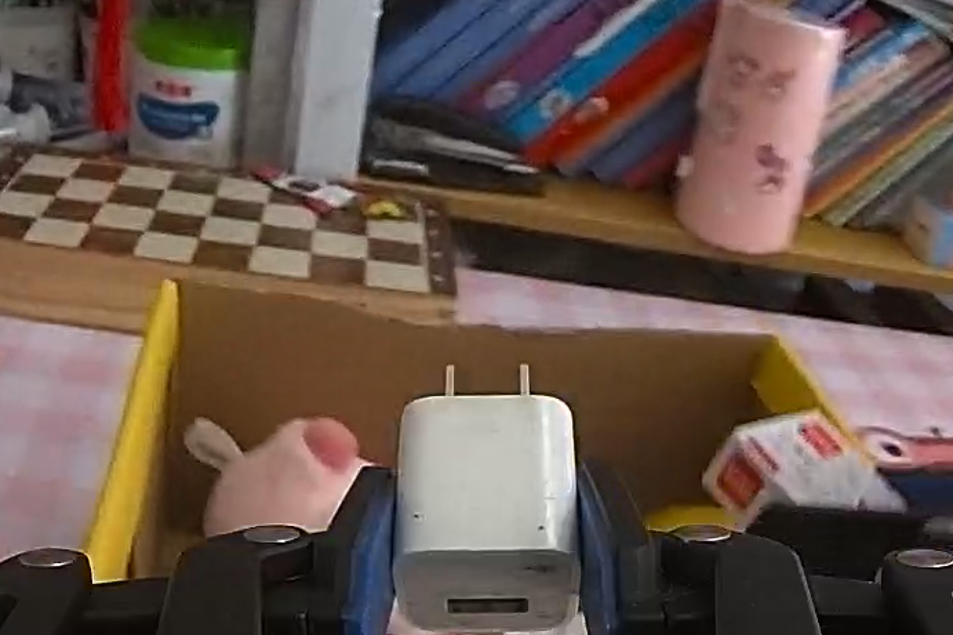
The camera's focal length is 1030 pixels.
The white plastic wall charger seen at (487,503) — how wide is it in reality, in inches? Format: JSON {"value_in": 0.9}
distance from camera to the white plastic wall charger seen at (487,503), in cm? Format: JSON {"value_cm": 12.3}
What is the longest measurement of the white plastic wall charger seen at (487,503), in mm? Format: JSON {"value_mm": 32}
